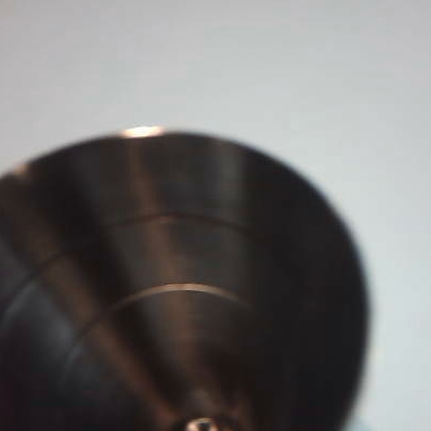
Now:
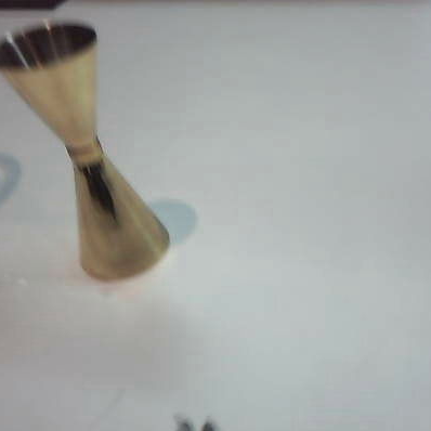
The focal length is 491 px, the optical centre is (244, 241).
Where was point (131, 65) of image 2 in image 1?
[268, 58]
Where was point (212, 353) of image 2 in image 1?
out of view
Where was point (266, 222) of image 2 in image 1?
out of view
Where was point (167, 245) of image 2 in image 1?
out of view
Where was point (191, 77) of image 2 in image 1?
[364, 99]
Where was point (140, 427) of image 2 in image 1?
out of view
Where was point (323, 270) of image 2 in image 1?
out of view
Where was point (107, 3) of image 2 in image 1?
out of view
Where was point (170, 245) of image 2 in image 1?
out of view
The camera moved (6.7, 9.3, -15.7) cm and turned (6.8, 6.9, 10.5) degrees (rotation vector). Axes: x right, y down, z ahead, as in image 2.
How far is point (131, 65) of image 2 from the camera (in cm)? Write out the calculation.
Same point in image 1: (268, 58)
Lens distortion: small
Without the rotation = (268, 58) rotated by (-6.8, -6.9, -10.5) degrees = (182, 125)
Shift in y = 125 - 65 = 60 px
Pixels from centre = 125 - 241 = -116 px
Depth = (focal length * move down - pixels from centre * move ahead) / shift = (491 * 9.3 - (-116) * (-15.7)) / 60 = (4566.3 - 1821.2) / 60 = 2745.1 / 60 = 45.8 cm
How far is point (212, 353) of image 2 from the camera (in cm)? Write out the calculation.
Same point in image 1: out of view, so can't triangulate
Depth by eye ~ 23.2 cm
